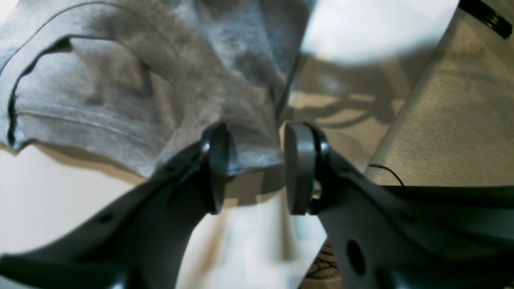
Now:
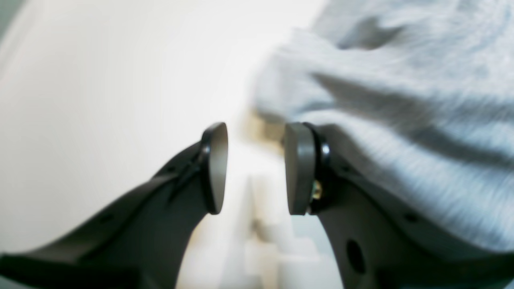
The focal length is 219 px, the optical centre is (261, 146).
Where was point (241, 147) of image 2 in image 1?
out of view
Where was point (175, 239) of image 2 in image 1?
on the gripper
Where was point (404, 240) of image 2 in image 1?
on the gripper
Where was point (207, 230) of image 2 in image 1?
out of view
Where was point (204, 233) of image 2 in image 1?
out of view
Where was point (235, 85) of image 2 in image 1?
out of view
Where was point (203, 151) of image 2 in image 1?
on the gripper
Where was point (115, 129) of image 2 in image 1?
out of view
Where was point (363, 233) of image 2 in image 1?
on the gripper
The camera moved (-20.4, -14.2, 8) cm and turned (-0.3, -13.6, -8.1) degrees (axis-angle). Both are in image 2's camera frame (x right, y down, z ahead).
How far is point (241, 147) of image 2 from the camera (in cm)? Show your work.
Match in image 1: out of view, so can't triangulate
Depth ~ 16.8 cm
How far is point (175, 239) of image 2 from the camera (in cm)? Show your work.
Match in image 1: it moves with the camera, so can't triangulate
Depth ~ 7.9 cm
